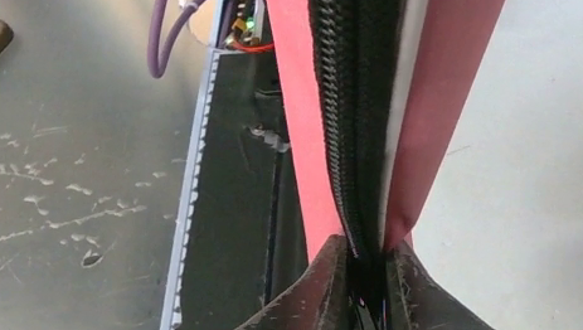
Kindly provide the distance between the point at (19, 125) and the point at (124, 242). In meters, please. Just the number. 0.156
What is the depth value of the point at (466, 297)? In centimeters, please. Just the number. 32.6
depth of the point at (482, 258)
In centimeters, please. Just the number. 33.5
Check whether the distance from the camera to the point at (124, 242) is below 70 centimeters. Yes.
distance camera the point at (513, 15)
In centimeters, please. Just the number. 42.5
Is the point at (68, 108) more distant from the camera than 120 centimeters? No.
